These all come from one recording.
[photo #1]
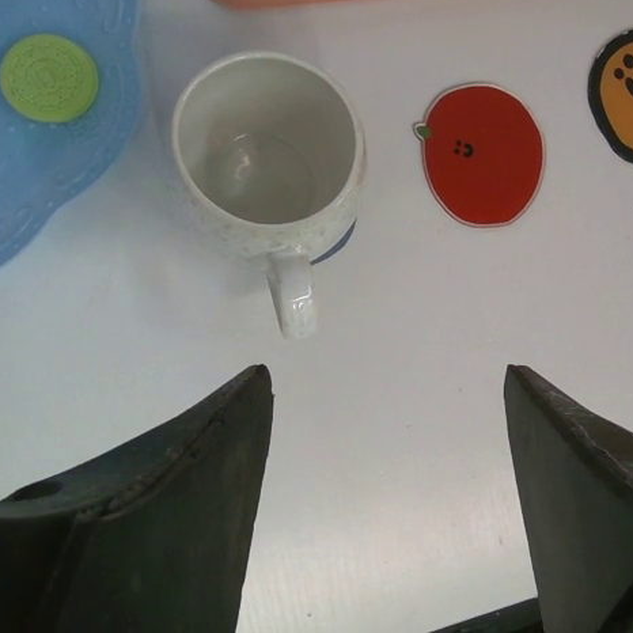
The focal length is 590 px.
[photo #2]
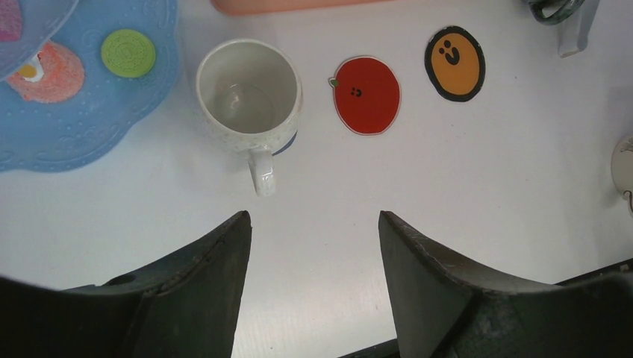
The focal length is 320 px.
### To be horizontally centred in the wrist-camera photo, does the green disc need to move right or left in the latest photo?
Right.

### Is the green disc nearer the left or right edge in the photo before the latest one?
Left.

